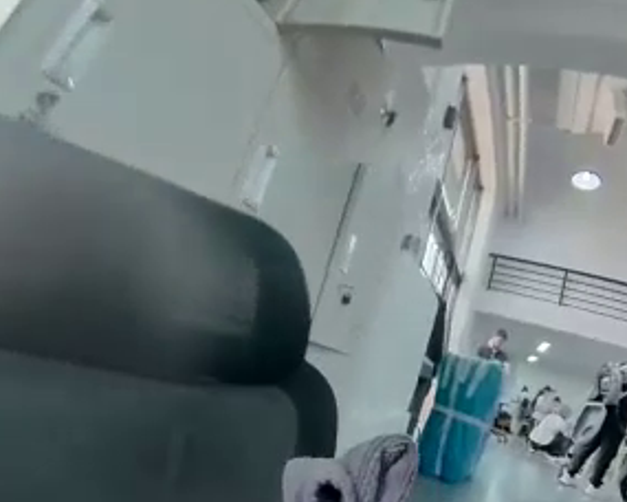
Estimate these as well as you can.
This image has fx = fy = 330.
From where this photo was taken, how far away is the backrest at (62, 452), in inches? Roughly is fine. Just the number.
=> 8
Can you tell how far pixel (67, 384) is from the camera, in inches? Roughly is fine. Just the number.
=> 9
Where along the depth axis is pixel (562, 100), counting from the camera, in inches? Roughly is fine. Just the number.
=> 179
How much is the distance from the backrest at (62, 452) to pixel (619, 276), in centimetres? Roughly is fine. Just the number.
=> 754
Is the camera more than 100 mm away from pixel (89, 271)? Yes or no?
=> yes
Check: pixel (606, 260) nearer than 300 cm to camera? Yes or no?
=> no
